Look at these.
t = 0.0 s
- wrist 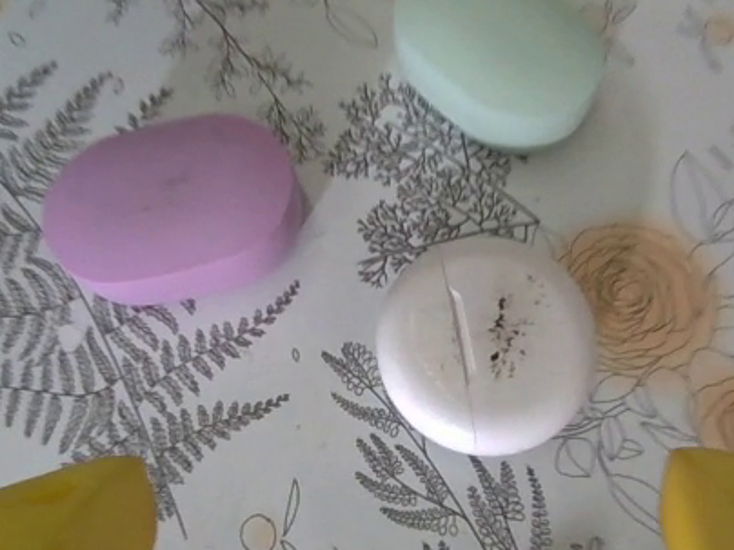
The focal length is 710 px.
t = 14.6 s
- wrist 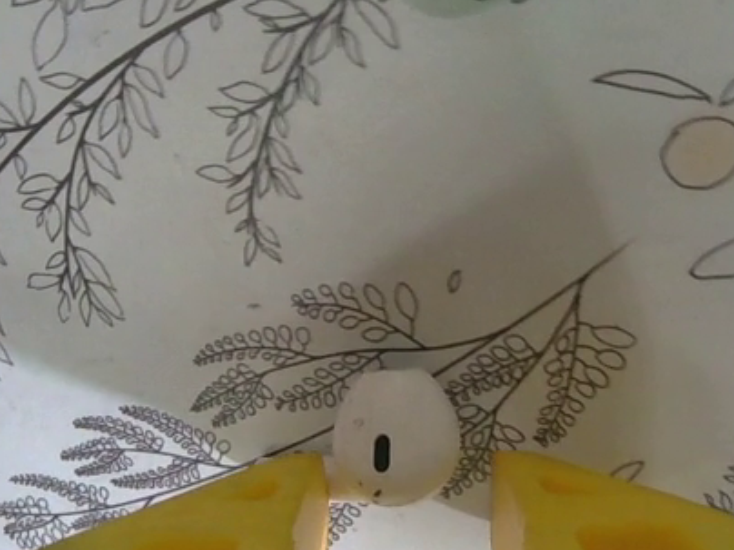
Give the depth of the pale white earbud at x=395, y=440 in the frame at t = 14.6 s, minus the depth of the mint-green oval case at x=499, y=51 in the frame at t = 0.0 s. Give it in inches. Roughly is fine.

-4 inches

